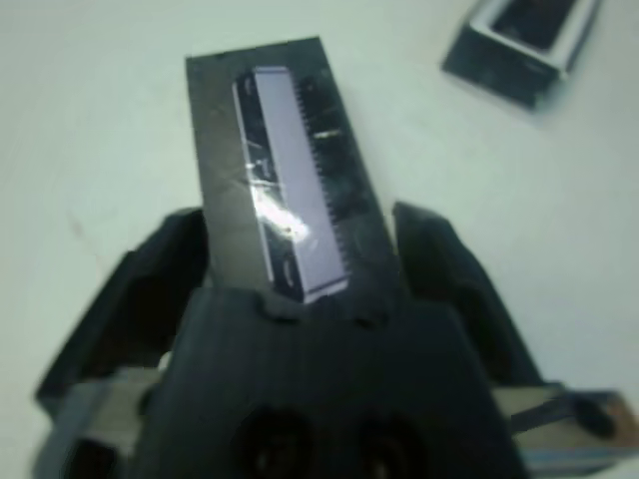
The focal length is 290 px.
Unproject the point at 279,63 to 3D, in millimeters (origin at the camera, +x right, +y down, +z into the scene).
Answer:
(-8, -62, 103)

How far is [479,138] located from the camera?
0.125 metres

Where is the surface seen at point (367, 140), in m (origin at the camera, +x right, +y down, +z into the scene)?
(0.028, -0.043, 0.125)

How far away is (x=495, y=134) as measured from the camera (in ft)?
0.410

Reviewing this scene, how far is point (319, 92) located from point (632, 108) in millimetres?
151

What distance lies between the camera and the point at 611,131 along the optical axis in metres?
0.124

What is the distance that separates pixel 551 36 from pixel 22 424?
0.243 meters

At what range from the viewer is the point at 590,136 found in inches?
4.86

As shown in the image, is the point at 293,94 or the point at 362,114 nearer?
the point at 293,94

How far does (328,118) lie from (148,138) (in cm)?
7.8

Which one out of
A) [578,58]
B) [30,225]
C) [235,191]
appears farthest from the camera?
[578,58]

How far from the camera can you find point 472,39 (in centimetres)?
12.5

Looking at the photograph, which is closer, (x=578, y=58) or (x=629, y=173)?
(x=629, y=173)

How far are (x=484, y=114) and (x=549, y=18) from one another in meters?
0.049

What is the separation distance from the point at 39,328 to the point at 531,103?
21.3cm

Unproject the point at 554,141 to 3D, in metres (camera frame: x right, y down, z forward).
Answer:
(0.107, -0.042, 0.123)

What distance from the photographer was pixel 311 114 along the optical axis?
0.097m

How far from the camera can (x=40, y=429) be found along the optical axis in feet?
0.298

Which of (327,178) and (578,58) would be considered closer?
(327,178)

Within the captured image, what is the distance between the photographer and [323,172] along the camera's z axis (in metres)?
0.091

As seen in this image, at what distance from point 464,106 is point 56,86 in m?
0.185

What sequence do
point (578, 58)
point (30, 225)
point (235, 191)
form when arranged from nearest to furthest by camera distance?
1. point (235, 191)
2. point (30, 225)
3. point (578, 58)

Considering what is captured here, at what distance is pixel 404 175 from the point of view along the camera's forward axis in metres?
0.120
